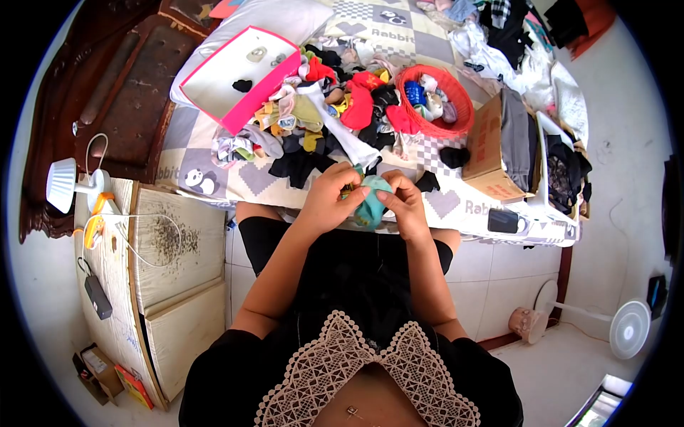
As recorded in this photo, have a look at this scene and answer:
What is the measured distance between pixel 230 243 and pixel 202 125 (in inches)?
24.66

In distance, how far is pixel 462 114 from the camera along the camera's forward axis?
0.632 m

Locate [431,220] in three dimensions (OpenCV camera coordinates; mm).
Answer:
(275, 28, 644)

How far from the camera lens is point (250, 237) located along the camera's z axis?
62.1cm

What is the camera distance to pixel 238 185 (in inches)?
23.71

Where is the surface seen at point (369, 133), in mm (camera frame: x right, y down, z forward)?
(71, -213, 573)

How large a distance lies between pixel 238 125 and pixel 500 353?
1.734 m

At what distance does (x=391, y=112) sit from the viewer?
529mm

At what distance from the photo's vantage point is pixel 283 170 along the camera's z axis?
59.3 centimetres

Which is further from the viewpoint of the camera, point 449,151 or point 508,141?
point 449,151

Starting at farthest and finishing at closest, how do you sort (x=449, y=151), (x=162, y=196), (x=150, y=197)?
(x=449, y=151) → (x=162, y=196) → (x=150, y=197)

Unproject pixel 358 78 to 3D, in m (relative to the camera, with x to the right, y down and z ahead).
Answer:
(0.045, -0.389, 0.561)

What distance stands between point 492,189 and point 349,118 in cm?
49.0

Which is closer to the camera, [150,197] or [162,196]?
[150,197]

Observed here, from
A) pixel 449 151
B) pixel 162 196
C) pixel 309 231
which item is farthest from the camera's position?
pixel 449 151

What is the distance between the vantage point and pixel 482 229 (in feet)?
2.161

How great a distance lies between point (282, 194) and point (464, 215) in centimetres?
58.5

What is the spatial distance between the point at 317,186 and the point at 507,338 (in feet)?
5.818

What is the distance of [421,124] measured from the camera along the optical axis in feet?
1.887

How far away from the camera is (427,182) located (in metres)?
0.623

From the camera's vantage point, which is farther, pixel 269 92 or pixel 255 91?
pixel 269 92

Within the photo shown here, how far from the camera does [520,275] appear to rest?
111.8cm

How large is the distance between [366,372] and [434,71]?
0.842 metres
